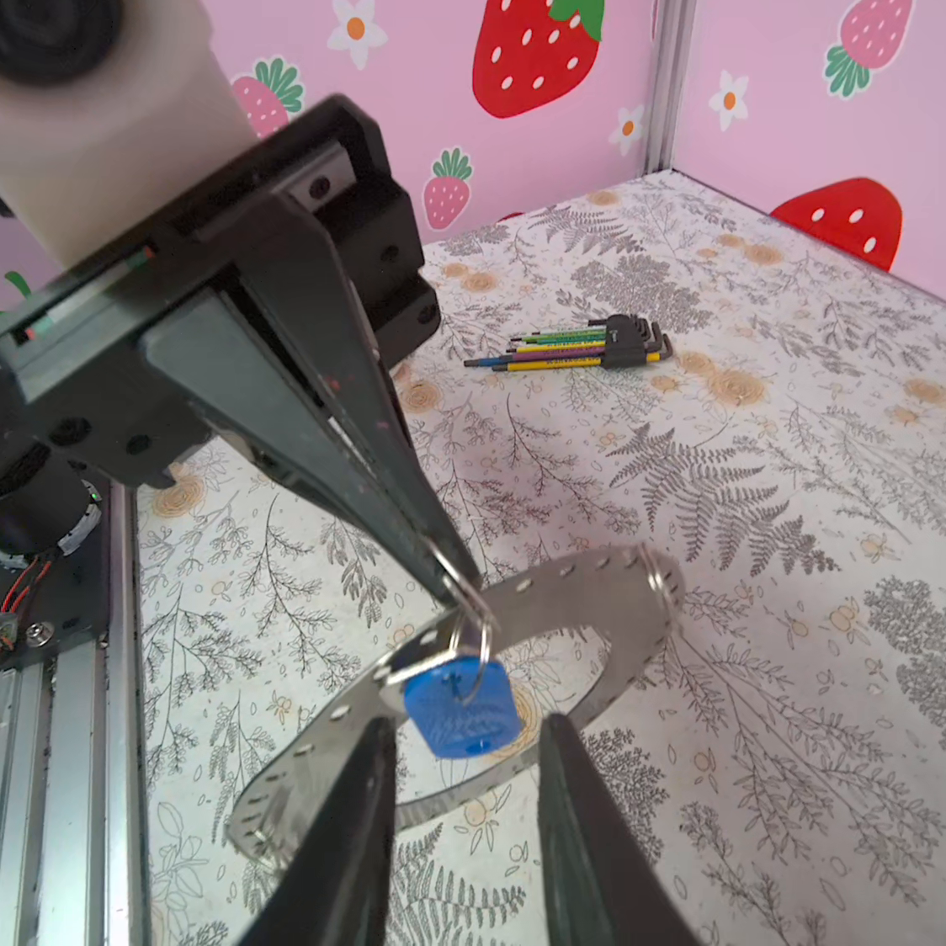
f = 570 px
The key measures 2.0 cm across.
